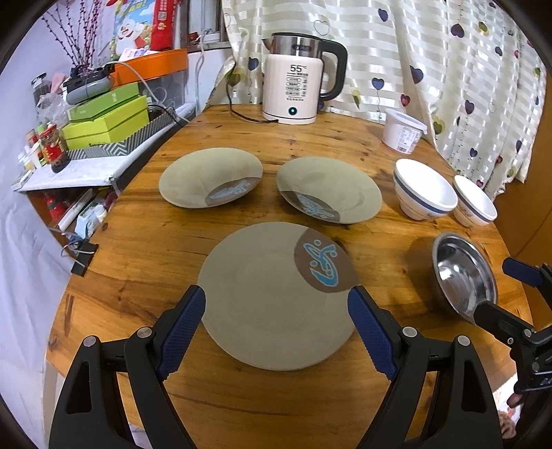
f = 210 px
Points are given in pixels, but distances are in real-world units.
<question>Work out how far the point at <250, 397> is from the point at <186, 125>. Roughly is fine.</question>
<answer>56 cm</answer>
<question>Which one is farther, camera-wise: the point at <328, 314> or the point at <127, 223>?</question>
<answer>the point at <127, 223></answer>
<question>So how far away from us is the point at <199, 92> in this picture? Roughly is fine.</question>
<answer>61 cm</answer>
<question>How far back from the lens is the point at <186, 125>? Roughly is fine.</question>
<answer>46 cm</answer>
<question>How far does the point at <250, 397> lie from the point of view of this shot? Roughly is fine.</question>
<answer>13 cm</answer>
